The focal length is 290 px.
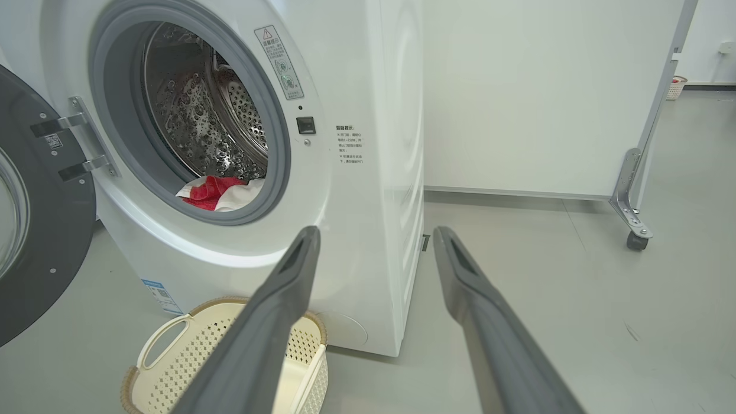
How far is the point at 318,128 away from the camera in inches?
14.53

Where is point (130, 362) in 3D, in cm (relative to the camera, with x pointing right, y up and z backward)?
(-54.3, -35.2, -60.5)

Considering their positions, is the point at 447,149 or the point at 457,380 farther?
the point at 447,149

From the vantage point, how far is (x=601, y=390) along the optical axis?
0.49 m

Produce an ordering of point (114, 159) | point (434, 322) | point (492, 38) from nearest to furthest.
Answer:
point (114, 159) → point (434, 322) → point (492, 38)

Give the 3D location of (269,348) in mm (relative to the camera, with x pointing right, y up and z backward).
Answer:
(-24, -34, -66)

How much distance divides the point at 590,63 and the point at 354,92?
0.77 metres

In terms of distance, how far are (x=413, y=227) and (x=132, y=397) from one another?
1.968 ft

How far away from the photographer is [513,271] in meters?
0.77

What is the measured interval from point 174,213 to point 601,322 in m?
0.91

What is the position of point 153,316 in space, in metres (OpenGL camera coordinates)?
(-0.567, -0.287, -0.719)

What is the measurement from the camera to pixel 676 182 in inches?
42.44

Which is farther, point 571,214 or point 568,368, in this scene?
point 571,214

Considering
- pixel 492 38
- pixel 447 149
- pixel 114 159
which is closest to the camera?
pixel 114 159

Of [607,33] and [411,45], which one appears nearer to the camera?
[411,45]

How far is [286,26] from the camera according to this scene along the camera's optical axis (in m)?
0.31

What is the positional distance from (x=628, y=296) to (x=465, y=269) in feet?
2.73

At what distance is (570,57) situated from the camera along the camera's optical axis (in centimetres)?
76.2

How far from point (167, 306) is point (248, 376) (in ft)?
2.63

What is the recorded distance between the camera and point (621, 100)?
0.78 meters

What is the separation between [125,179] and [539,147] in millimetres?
1033

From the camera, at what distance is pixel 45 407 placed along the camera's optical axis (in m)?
0.52

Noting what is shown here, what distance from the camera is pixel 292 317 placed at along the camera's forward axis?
0.275 feet
